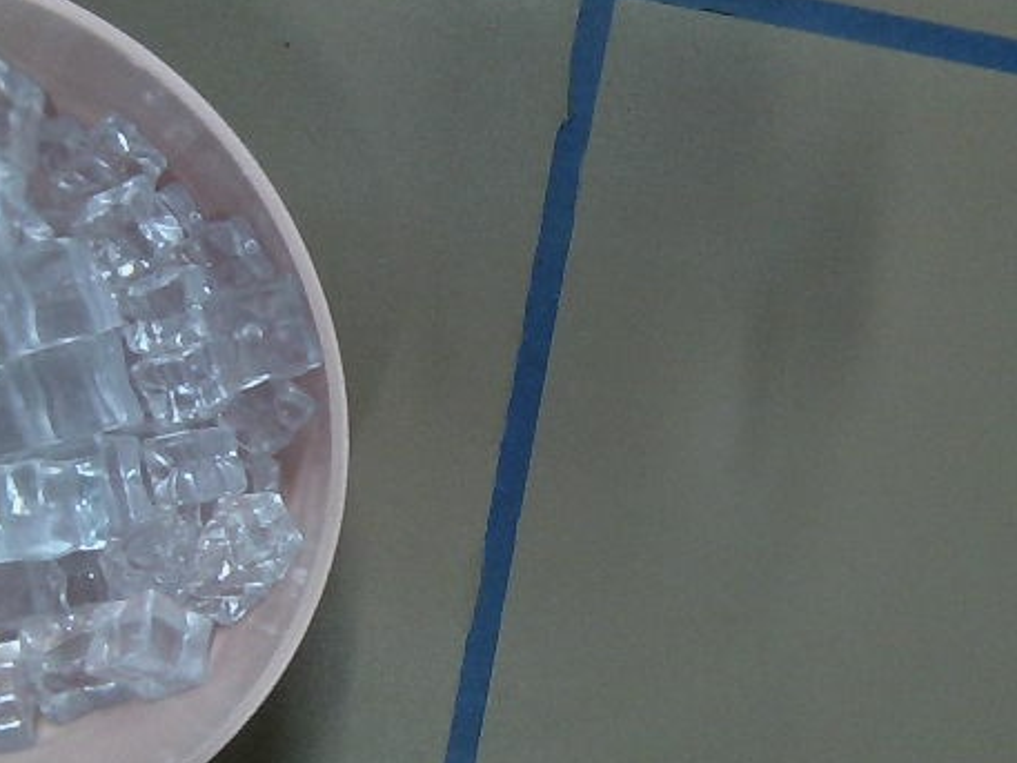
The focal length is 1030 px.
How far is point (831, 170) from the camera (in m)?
0.318
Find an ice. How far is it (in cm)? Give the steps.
Pixel: (152, 643)
Edge pixels: (95, 634), (207, 654)
Size in pixels = √((207 - 95)² + (654 - 634)²) = 114 px
Physical size ≈ 3.0 cm
Depth = focal length · physical size / size in pixels = 1030 · 3.0 / 114 = 27.1 cm
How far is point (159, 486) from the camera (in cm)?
27.2
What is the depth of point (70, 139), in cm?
26.3
